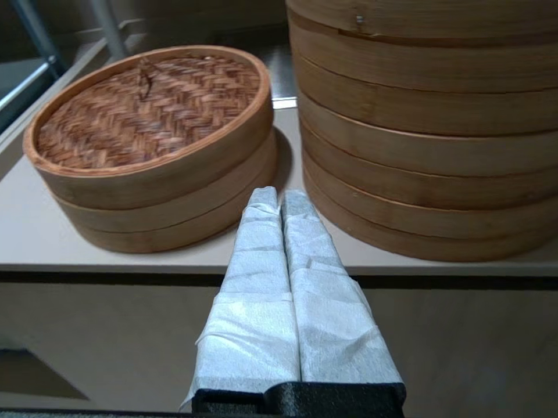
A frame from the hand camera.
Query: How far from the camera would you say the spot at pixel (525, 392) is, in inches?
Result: 20in
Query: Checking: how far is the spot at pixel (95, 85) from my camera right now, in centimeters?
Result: 46cm
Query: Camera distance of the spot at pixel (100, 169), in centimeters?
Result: 32cm
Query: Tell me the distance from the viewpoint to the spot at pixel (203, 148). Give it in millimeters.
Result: 320mm
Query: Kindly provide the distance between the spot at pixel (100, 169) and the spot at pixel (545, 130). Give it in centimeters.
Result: 33cm
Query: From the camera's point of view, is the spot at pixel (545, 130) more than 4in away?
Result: Yes
